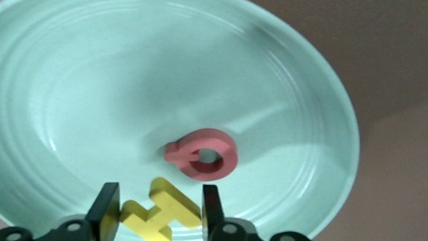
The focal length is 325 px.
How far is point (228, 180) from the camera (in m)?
0.189
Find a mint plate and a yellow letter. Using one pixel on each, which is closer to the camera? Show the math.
Mint plate: pixel (11, 94), depth ≈ 16.7 cm
Yellow letter: pixel (160, 211), depth ≈ 14.3 cm
Depths: 14.3 < 16.7
Answer: yellow letter
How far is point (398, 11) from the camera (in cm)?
13.4
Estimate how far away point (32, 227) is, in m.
0.200
